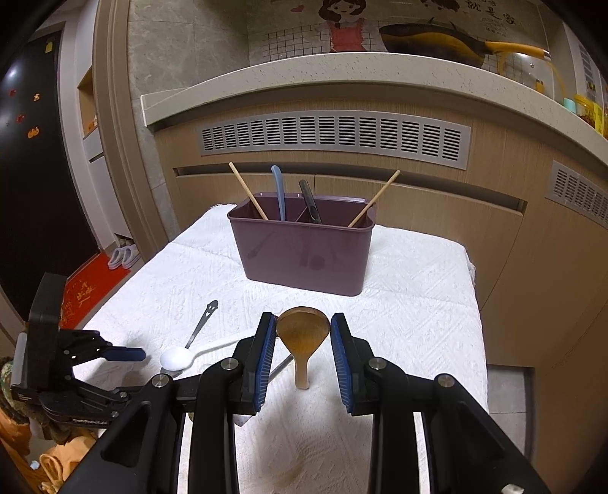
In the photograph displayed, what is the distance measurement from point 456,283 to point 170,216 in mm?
800

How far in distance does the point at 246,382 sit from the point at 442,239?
0.442 meters

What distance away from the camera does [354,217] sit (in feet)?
1.040

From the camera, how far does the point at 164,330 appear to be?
27.8 cm

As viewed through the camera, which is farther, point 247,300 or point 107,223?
point 107,223

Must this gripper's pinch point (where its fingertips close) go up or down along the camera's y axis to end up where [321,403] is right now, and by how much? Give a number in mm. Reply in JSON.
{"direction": "down", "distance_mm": 107}

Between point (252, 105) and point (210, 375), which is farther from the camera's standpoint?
point (252, 105)

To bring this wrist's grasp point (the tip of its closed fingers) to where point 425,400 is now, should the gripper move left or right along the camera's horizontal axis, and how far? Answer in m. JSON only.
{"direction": "right", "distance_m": 0.040}

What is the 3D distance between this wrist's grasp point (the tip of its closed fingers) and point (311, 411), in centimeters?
12.9

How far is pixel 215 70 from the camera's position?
2.127 feet

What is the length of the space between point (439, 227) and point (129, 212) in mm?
861

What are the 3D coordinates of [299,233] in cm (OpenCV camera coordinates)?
(-0.4, -2.8, 27.4)

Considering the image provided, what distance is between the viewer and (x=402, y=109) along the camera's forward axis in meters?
0.306

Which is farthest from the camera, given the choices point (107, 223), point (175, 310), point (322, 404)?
point (107, 223)

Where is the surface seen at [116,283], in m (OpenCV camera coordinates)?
(-1.202, 0.166, 1.151)

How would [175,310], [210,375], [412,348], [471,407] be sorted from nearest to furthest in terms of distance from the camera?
[471,407] → [210,375] → [412,348] → [175,310]

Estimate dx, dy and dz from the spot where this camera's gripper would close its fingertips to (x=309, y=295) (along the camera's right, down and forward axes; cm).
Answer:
(0.9, 1.5, 19.1)

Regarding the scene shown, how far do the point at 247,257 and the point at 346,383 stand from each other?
27.2 centimetres

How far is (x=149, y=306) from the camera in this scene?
314 mm

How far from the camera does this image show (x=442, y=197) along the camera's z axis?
1.193ft

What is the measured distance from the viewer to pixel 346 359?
84mm

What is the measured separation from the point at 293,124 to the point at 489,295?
0.573 meters

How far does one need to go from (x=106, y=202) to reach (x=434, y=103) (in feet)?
6.409

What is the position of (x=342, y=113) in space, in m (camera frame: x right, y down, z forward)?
(0.071, -0.254, 0.352)

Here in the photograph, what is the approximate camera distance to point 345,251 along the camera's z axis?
0.884 ft

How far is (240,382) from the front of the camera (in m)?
0.074
